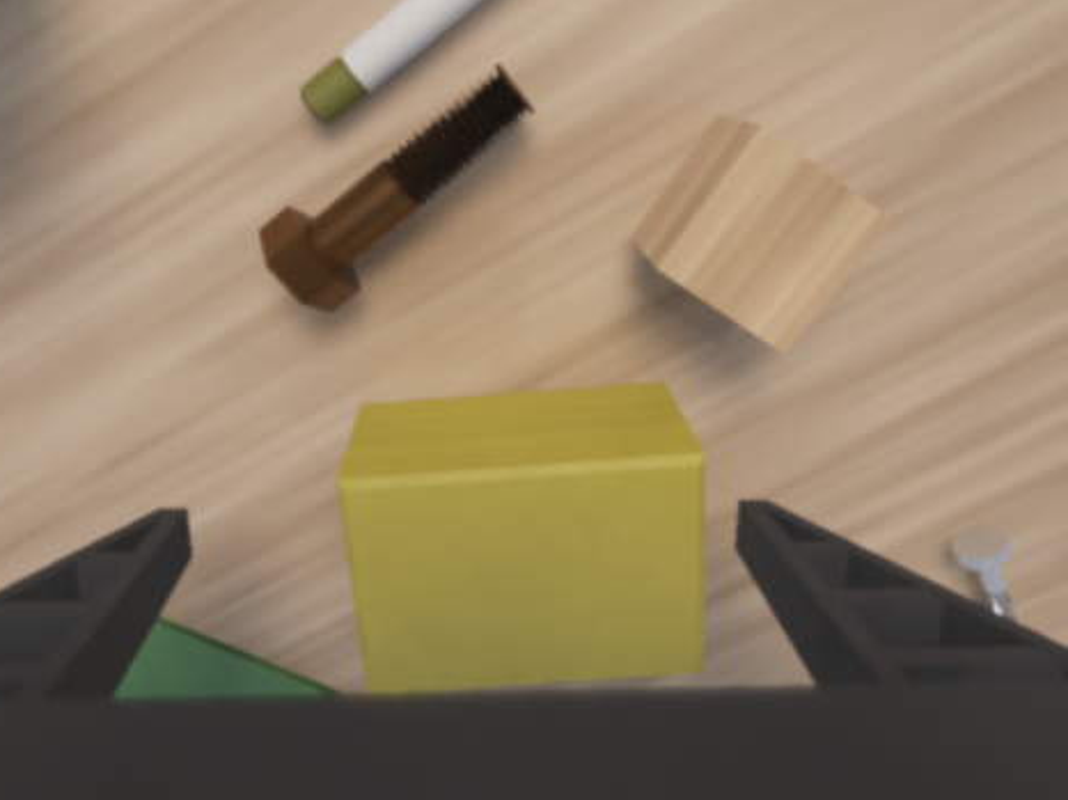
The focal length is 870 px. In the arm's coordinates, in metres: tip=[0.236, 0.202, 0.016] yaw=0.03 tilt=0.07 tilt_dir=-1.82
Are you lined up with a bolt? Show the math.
Bolt: pixel (383, 198)
Where the gripper would land: (465, 522)
Offset right in the image ≈ -0.013 m
Offset up in the image ≈ 0.045 m
Image right, in the arm's axes = (cos(yaw), sin(yaw)) = (cos(0.03), sin(0.03)) = (1.000, 0.030)
Image up, in the arm's axes = (-sin(yaw), cos(yaw)) = (-0.030, 1.000)
Move = offset right * image right + offset up * image up = -0.013 * (1.000, 0.030) + 0.045 * (-0.030, 1.000) = (-0.014, 0.045) m
Goal = tip + move = (0.236, 0.202) + (-0.014, 0.045) = (0.222, 0.247) m
Distance to move = sqrt((-0.014)^2 + 0.045^2) = 0.047 m
Lined up (within 0.02 m)? 0.047 >= 0.02, so no
